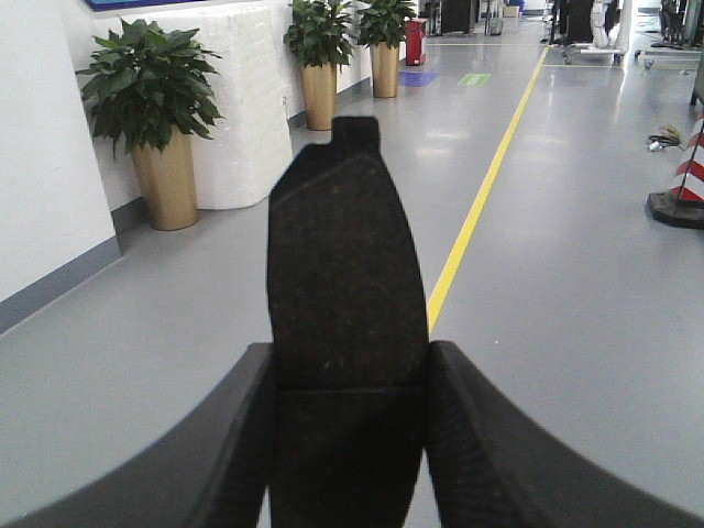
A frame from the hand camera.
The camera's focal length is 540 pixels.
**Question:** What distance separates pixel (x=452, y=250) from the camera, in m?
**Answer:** 2.43

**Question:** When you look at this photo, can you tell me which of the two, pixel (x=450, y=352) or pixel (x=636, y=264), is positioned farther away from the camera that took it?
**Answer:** pixel (x=636, y=264)

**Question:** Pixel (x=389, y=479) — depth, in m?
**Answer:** 0.13

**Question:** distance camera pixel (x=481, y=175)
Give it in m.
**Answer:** 3.30

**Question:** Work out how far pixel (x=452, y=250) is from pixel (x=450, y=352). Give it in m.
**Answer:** 2.35

